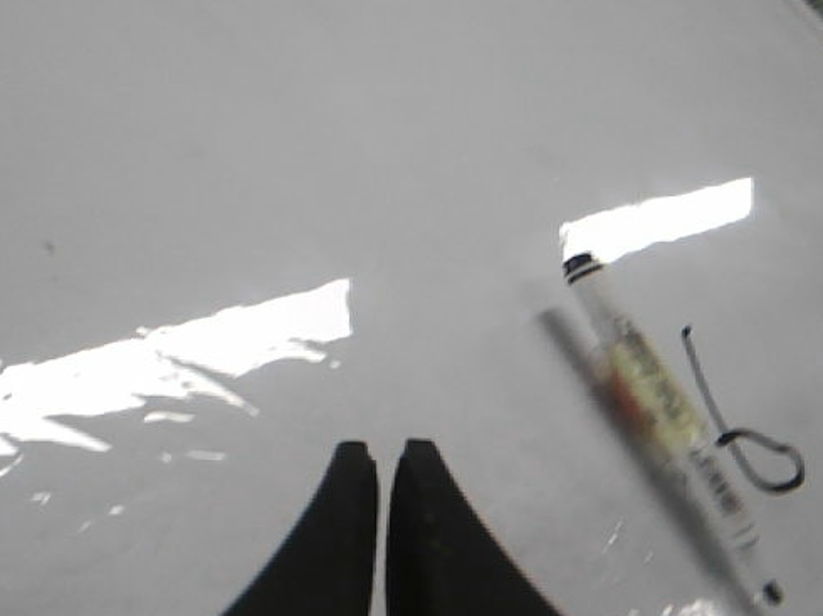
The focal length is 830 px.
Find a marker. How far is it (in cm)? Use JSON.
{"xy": [672, 432], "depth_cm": 30.2}
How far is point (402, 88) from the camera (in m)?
0.365
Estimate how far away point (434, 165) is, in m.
0.345
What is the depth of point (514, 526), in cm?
26.7
